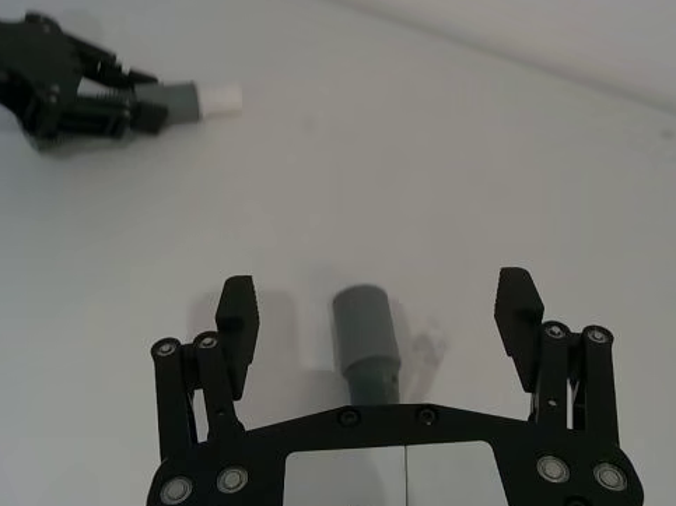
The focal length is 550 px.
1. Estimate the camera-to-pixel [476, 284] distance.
32.8cm
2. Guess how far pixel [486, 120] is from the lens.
41.9cm
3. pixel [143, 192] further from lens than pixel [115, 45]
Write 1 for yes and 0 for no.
0
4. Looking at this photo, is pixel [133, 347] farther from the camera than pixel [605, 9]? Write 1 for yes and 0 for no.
0
